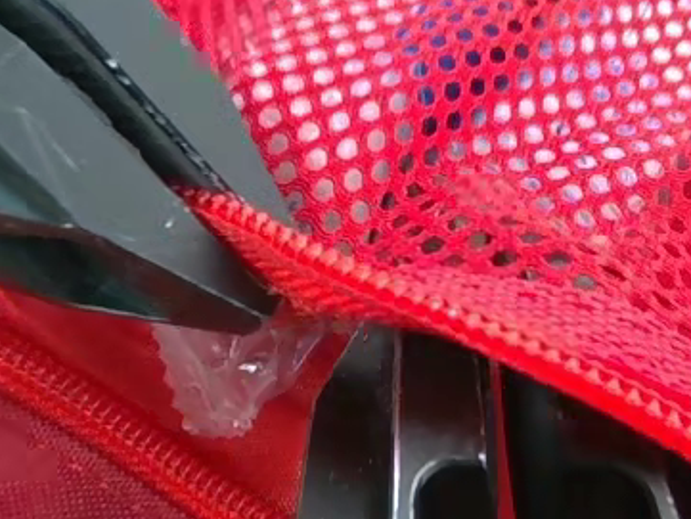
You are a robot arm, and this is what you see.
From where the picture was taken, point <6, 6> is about 6.4cm away.
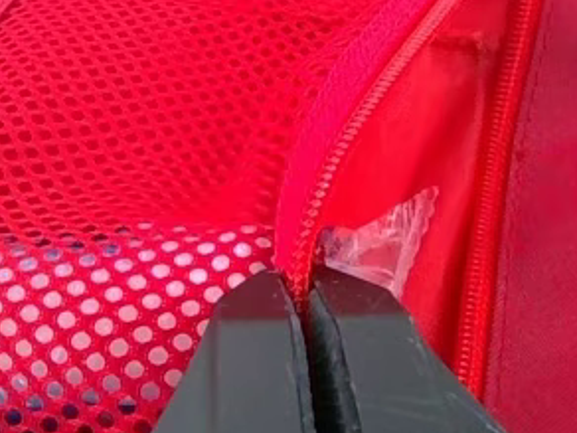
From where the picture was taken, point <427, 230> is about 13.8cm away.
